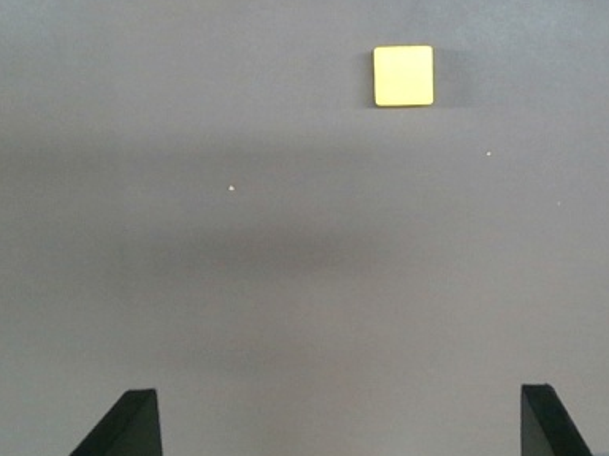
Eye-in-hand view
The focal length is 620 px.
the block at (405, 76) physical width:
0.054 m
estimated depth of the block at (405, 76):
0.522 m
